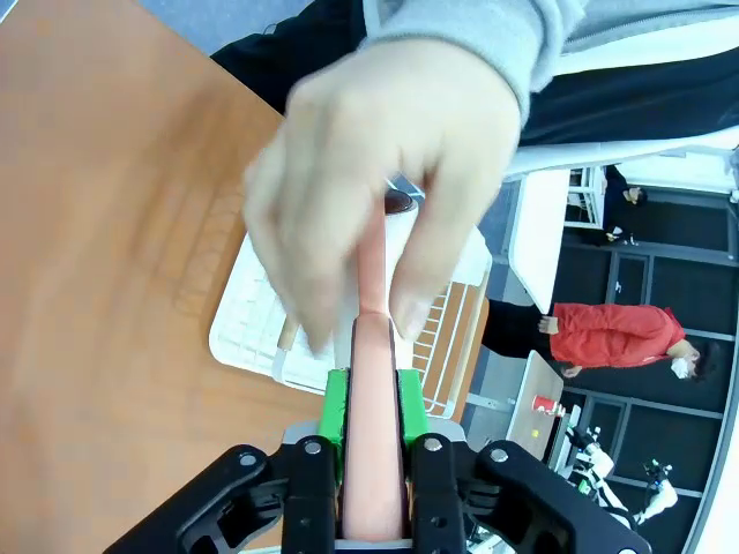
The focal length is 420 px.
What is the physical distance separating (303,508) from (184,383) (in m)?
0.401

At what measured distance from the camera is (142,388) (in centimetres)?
38.9

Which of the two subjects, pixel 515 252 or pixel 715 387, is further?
pixel 715 387

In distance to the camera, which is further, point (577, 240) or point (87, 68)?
point (577, 240)

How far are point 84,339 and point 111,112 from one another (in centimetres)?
22.1

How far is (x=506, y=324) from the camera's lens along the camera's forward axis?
209.3cm

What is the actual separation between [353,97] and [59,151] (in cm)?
31.4

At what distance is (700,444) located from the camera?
116.12 inches

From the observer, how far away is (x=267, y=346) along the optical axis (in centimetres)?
51.8

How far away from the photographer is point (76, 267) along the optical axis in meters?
0.324

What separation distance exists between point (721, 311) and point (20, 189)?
16.520 feet

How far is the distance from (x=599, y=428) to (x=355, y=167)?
464.6cm

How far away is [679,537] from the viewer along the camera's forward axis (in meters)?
2.708

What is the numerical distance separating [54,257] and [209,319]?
192 millimetres

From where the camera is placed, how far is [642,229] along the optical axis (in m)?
4.243

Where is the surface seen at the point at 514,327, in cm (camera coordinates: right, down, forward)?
(75.1, 22.7, 207.1)

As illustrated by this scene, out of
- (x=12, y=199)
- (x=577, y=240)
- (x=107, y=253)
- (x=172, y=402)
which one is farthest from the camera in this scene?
(x=577, y=240)

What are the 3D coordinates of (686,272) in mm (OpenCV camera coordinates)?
(3518, -115, 3705)

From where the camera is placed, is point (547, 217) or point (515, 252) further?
point (547, 217)

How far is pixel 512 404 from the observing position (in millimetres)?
1903

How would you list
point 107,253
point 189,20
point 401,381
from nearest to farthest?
point 401,381
point 107,253
point 189,20

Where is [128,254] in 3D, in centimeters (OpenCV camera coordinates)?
(-23.8, -2.9, 36.8)

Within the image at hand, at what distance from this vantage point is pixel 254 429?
519mm
